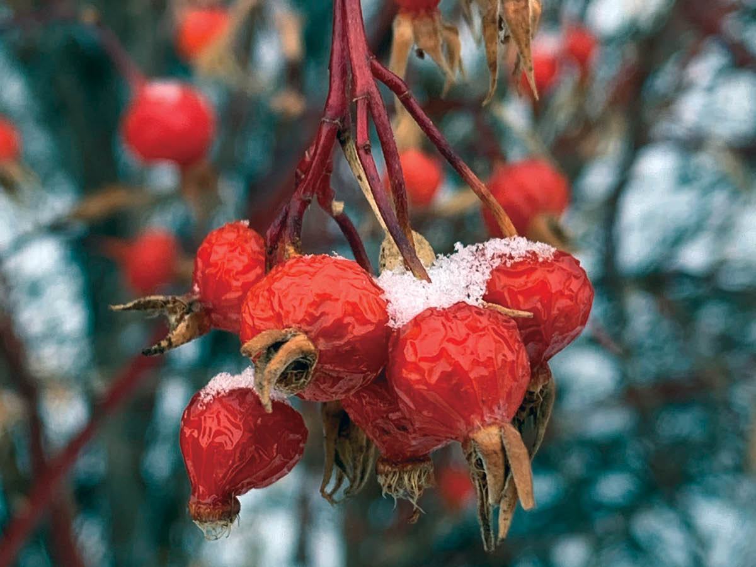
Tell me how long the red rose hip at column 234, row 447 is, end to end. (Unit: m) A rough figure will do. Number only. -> 0.02
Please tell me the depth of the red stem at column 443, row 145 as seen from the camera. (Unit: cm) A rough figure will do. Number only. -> 13
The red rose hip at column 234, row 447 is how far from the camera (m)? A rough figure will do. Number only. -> 0.13
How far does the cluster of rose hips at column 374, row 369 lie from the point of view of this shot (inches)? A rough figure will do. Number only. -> 5
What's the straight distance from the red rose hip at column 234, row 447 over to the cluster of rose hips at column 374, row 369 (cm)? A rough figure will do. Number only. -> 2
